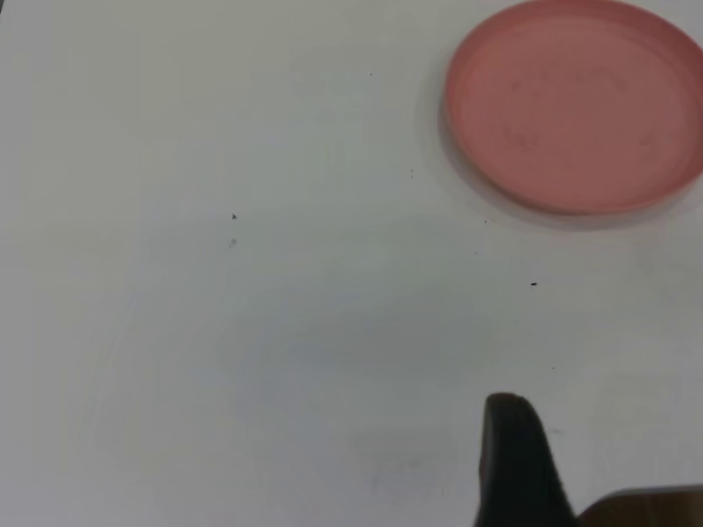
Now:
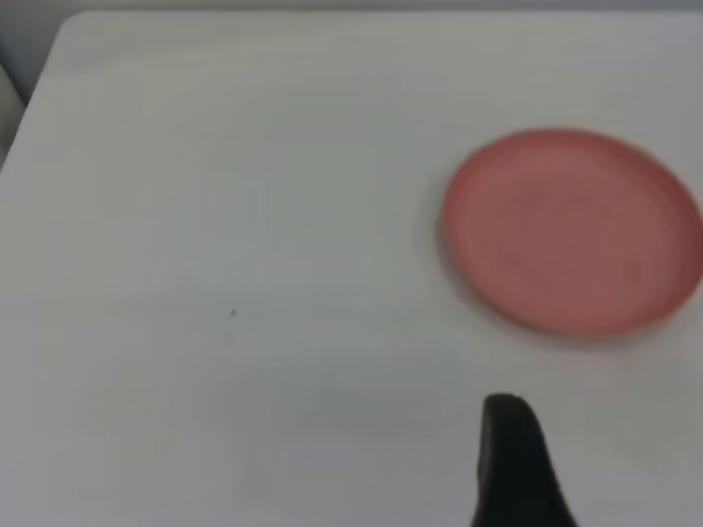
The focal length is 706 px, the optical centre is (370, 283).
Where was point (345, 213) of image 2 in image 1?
[343, 104]
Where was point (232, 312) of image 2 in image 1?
[235, 214]
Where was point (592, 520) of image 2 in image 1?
[611, 396]
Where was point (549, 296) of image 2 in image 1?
[561, 176]
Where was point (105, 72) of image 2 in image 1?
out of view
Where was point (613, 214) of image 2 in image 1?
[626, 85]
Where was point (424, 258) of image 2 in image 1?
[429, 145]
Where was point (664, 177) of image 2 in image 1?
[680, 42]
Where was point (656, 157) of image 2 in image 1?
[670, 21]
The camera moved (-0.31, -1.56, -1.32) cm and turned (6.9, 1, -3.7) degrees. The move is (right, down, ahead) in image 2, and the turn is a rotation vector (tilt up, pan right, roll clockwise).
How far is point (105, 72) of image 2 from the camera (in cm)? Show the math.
Same point in image 1: out of view, so can't triangulate
Depth ≈ 65.5 cm
